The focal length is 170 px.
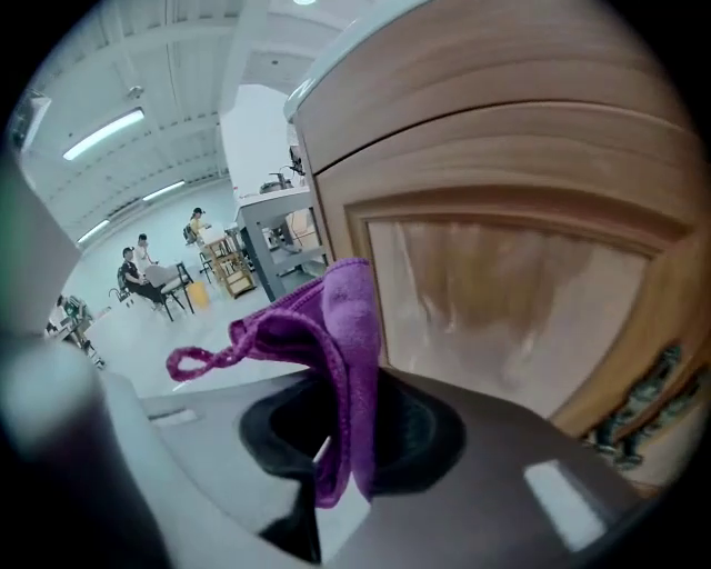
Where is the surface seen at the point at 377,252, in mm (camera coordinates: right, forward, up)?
(17, 148, 26)

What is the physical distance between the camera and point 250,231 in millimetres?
706

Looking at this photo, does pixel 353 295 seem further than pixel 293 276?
No

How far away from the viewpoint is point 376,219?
5.09 inches

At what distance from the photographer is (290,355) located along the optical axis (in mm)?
94

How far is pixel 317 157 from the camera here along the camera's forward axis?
0.134 m

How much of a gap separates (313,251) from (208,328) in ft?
4.967

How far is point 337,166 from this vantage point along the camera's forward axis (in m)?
0.125

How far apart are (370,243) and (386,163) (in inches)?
2.66

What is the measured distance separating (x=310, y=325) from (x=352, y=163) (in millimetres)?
119

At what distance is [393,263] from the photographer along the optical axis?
0.460 feet

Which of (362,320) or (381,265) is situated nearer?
(362,320)

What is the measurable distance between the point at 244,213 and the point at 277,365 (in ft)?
2.788

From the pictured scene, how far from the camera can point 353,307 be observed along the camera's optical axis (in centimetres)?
8.5

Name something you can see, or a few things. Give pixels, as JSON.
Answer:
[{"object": "pale door panel", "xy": [500, 299]}, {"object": "cloth", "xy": [338, 333]}]

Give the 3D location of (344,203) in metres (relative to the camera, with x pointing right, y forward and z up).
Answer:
(-0.012, 0.140, 0.069)

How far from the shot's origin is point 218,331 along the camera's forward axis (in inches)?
50.38
